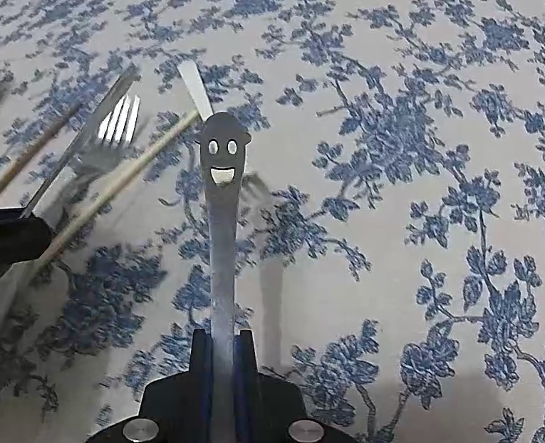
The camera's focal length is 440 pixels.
Verify: the surface at column 246, row 352 has smaller depth from the camera than the surface at column 531, row 144.

Yep.

Verify: the surface at column 252, row 414 has smaller depth from the camera than the surface at column 111, row 150.

Yep.

Verify: the surface at column 382, row 272 has smaller depth from the camera than the surface at column 284, row 117.

Yep.

Estimate the true distance between the surface at column 382, row 272 and the surface at column 252, row 414. (Unit: centimeters) Reply in plain English.

The distance separating the surface at column 382, row 272 and the surface at column 252, row 414 is roughly 13.1 cm.

